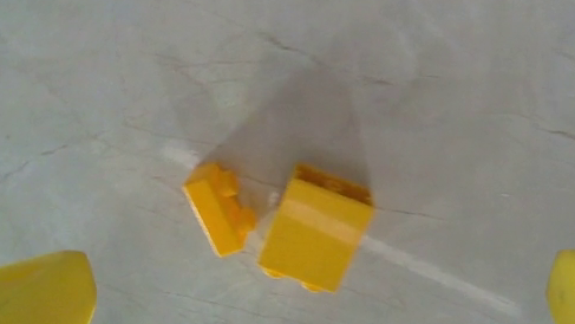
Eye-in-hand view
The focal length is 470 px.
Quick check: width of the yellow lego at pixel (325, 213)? 1.2 inches.
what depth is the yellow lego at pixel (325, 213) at 6.5 inches.
